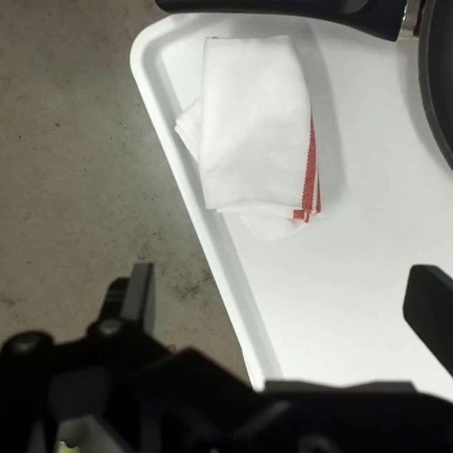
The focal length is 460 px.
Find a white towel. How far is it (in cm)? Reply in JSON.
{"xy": [257, 126], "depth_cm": 37.5}
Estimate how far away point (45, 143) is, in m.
1.316
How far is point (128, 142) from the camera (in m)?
1.256
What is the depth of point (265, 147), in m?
0.374
